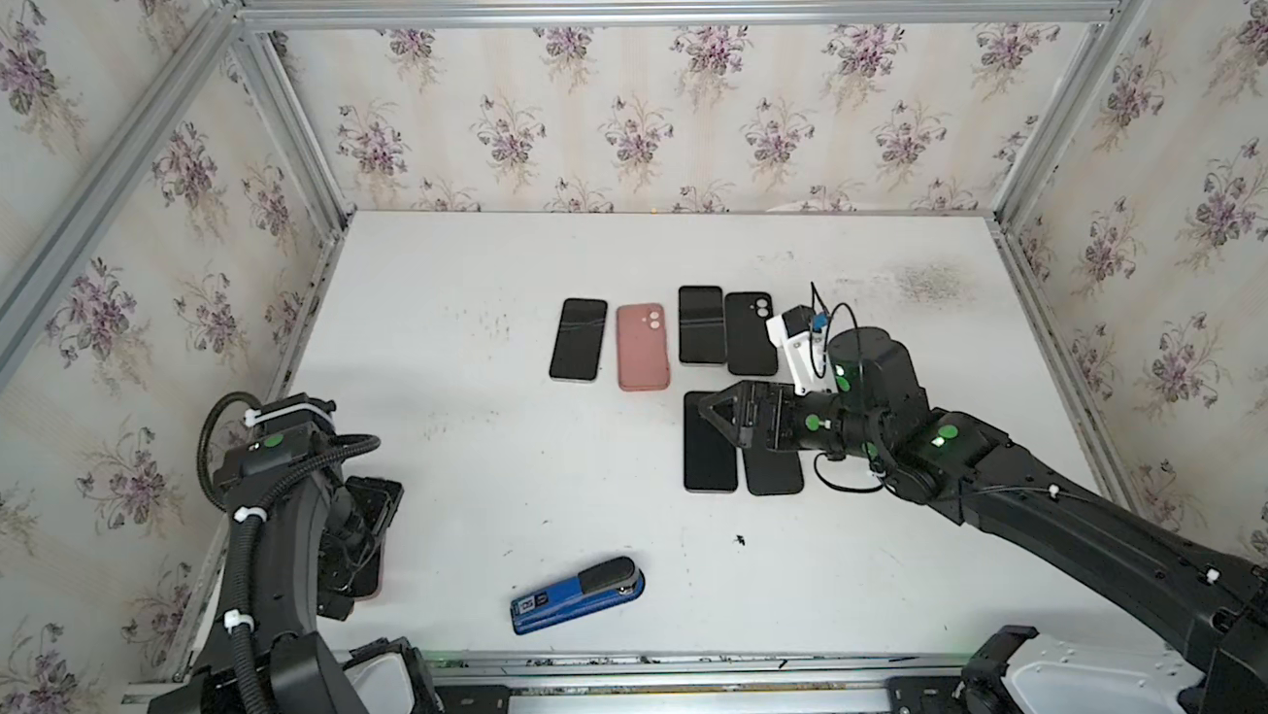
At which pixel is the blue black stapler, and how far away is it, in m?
(617, 578), 0.792 m
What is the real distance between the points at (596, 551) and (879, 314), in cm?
56.7
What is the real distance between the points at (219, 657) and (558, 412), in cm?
58.7
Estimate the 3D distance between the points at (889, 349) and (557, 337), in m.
0.569
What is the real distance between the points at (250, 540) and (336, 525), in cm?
17.7
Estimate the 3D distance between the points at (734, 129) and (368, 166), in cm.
62.5
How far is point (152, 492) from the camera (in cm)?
82.0
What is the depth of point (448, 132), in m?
1.171
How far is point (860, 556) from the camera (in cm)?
86.7
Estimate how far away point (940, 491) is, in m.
0.579
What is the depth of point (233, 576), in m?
0.469
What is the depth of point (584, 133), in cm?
118.0
